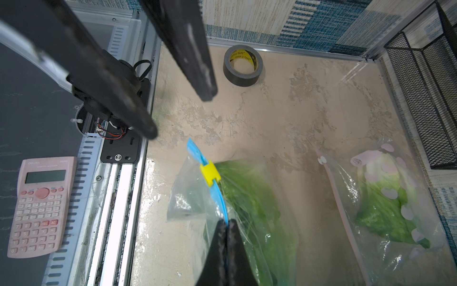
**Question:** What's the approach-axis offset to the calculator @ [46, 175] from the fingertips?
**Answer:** 17.4cm

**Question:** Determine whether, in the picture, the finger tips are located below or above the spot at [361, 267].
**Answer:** above

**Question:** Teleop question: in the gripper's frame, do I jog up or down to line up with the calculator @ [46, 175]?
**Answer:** down

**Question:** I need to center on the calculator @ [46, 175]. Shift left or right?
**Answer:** left

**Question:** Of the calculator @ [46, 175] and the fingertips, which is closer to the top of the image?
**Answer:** the calculator @ [46, 175]

